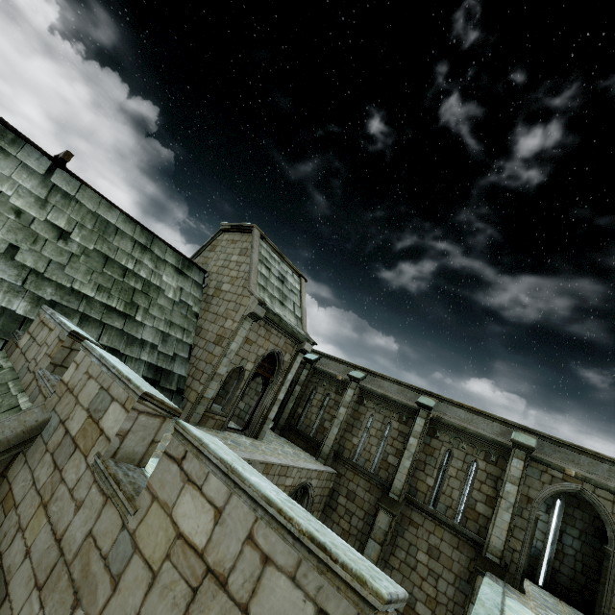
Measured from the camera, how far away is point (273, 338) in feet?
42.6

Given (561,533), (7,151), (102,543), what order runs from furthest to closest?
(561,533) > (7,151) > (102,543)

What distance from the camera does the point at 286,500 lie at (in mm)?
2672

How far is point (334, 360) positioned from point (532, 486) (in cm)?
993

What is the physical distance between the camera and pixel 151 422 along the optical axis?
3953 millimetres

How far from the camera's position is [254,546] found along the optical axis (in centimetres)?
227

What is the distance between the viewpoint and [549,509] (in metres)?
13.0

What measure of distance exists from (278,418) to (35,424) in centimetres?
1417

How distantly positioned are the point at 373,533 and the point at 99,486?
12633 mm

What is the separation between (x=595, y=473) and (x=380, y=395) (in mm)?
8029

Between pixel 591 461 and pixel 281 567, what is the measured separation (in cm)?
1390

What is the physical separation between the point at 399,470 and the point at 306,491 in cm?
415

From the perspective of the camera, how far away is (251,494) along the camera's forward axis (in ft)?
7.98

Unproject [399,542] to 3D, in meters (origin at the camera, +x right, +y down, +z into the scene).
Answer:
(3.73, 9.54, 12.49)

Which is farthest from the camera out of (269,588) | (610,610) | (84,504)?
(610,610)

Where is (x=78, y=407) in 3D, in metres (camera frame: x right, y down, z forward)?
(-3.25, 1.42, 4.36)

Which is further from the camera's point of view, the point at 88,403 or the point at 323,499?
the point at 323,499

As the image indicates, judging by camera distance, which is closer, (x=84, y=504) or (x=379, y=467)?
(x=84, y=504)

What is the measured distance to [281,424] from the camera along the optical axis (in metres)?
17.3

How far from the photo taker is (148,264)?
452 inches

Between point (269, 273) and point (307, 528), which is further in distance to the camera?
point (269, 273)

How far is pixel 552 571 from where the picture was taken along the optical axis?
12.2m

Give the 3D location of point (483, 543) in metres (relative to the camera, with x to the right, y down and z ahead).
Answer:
(6.40, 8.56, 11.16)
